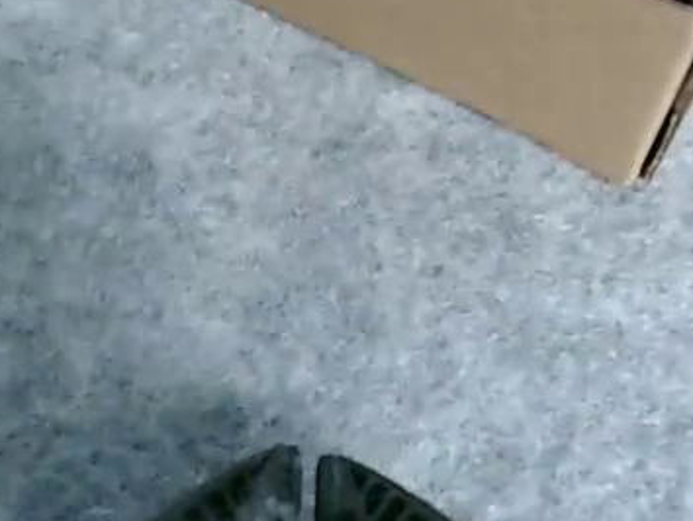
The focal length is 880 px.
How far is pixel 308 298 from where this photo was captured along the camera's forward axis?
157mm

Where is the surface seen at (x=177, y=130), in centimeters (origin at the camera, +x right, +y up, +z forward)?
(-3.2, 2.5, 17.2)

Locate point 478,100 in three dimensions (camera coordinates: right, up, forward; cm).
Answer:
(2.4, 2.9, 16.2)

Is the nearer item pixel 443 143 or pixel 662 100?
pixel 662 100

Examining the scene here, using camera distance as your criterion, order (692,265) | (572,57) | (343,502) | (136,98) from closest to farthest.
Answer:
(343,502) < (572,57) < (692,265) < (136,98)

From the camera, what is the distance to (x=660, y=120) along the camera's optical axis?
0.447ft

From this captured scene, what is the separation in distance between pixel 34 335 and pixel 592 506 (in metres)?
0.100

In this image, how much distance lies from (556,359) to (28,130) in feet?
0.357

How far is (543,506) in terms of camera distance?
5.53 inches

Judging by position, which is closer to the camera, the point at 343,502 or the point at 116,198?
the point at 343,502

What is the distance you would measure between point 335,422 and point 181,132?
0.064 metres

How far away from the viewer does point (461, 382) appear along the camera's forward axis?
0.149 metres

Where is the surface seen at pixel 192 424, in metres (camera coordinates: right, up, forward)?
(-0.026, -0.028, 0.151)

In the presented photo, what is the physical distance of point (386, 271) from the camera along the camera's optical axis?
0.518 ft

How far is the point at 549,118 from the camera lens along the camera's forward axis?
6.04 inches

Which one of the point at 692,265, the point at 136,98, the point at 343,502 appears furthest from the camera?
the point at 136,98

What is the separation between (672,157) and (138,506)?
113 mm

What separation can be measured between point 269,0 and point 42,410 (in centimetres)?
8.8

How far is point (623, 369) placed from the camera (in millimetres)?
148

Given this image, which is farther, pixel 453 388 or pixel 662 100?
pixel 453 388

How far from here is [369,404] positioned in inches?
5.87

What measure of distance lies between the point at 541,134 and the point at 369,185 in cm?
3.2

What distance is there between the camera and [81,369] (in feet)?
0.511
